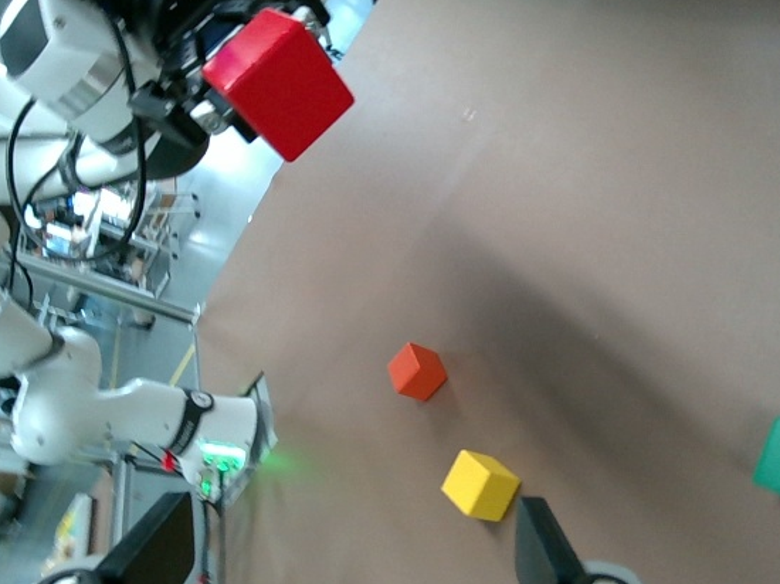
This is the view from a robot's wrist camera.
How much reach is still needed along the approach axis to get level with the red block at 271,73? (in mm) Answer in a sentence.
In the pointing direction, the distance still to close between the jaws and the red block at 271,73 is 111 mm.

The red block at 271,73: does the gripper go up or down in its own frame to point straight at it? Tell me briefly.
Move the gripper up.

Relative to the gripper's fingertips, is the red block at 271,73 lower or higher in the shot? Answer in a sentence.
The red block at 271,73 is higher in the shot.

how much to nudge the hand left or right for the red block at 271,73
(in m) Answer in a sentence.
The arm's lateral step to align the jaws with the red block at 271,73 is 0.047 m left.

